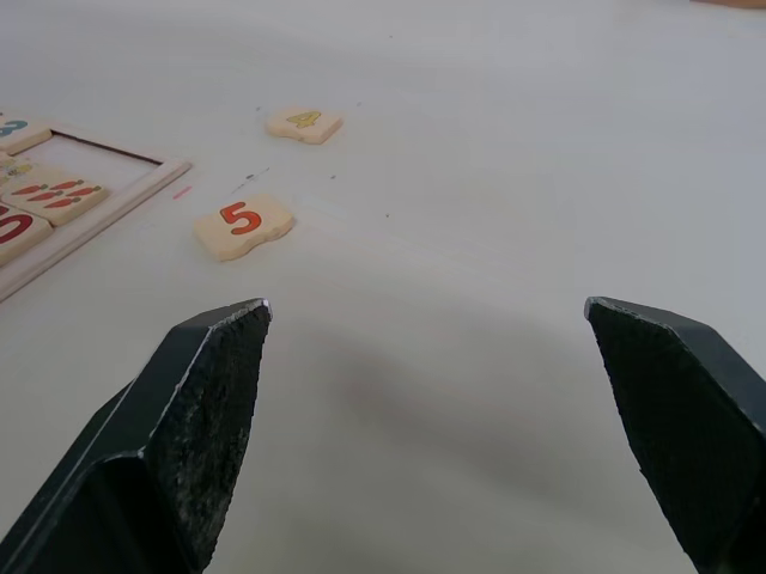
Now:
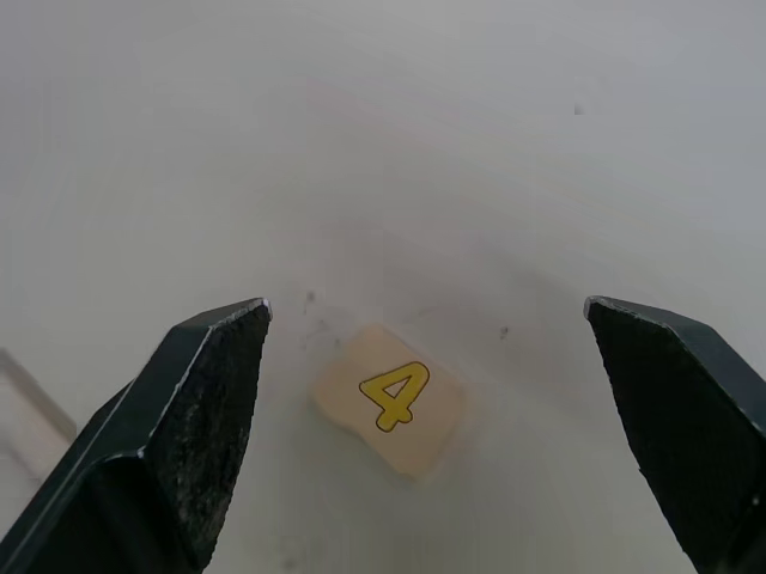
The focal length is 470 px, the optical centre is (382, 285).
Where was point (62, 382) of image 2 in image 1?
[140, 139]
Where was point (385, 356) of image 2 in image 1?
[291, 112]
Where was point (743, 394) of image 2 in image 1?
on the gripper
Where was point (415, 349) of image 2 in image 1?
[305, 108]
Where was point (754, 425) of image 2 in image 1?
on the gripper
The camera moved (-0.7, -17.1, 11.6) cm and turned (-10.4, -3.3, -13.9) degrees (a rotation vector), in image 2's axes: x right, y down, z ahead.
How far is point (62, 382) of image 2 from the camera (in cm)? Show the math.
Same point in image 1: (140, 139)
Lens distortion: small
Corrected for the turn = (140, 139) rotated by (10.4, 3.3, 13.9) degrees = (208, -11)
Parallax in y = -11 - 382 = -393 px
Pixels from centre = -11 - 285 = -296 px
Depth = (focal length · move down - pixels from centre · move ahead) / parallax = (470 · (-17.1) - (-296) · 11.6) / (-393) = (-8037 - (-3433.6)) / (-393) = -4603.4 / (-393) = 11.7 cm
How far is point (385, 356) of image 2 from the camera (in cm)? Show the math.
Same point in image 1: (291, 112)
Lens distortion: small
Corrected for the turn = (291, 112) rotated by (10.4, 3.3, 13.9) degrees = (370, -6)
Parallax in y = -6 - 356 = -362 px
Pixels from centre = -6 - 285 = -291 px
Depth = (focal length · move down - pixels from centre · move ahead) / parallax = (470 · (-17.1) - (-291) · 11.6) / (-362) = (-8037 - (-3375.6)) / (-362) = -4661.4 / (-362) = 12.9 cm
